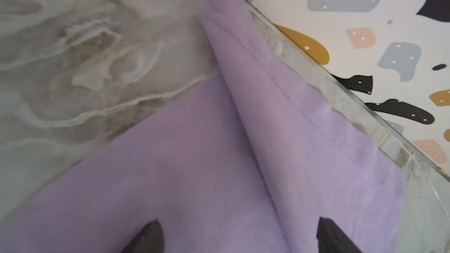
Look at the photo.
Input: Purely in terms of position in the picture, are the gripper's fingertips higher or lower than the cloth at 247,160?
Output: The gripper's fingertips are lower in the picture.
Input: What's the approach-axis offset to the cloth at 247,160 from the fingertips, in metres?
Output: Estimated 0.036 metres.
